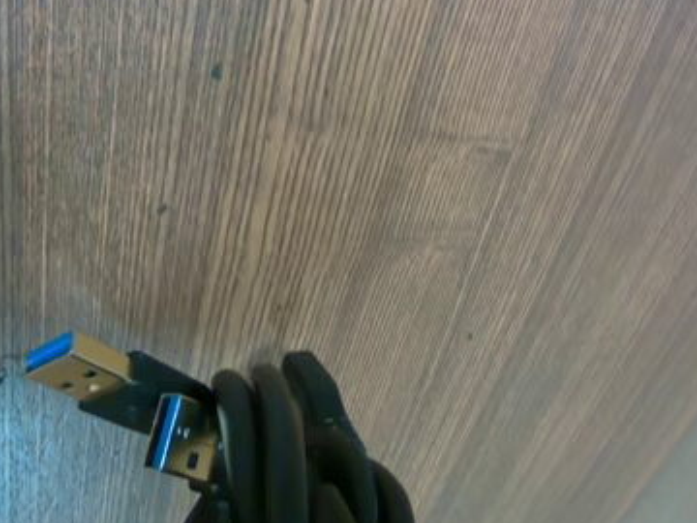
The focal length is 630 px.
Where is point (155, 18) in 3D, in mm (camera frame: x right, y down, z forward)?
(-43, -54, 138)

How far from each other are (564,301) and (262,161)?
0.173m

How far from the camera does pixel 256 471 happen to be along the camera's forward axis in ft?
0.280

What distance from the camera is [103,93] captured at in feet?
0.459

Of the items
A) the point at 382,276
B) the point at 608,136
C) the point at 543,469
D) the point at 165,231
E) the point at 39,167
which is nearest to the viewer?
the point at 39,167

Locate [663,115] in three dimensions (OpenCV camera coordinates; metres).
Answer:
(0.118, -0.055, 0.257)

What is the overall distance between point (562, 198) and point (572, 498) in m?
0.256

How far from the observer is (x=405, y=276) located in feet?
0.740

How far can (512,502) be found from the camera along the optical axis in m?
0.378

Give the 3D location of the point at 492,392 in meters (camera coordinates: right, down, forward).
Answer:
(0.066, 0.061, 0.298)

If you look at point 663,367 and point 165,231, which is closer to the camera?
point 165,231

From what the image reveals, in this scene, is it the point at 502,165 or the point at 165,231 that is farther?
the point at 502,165

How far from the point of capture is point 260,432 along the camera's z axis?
9.2cm

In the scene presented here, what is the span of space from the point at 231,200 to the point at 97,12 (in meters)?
0.059

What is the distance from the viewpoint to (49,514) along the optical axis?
7.61 inches

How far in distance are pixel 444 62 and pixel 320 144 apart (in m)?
0.044

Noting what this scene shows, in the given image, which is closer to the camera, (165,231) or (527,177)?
(165,231)

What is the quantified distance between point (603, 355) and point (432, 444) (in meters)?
0.106

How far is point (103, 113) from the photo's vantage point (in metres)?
0.142

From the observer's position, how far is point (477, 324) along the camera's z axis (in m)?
0.264

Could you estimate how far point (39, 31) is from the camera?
127mm

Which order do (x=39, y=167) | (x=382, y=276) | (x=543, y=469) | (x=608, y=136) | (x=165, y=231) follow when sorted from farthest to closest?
(x=543, y=469) → (x=608, y=136) → (x=382, y=276) → (x=165, y=231) → (x=39, y=167)

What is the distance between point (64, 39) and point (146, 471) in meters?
0.143
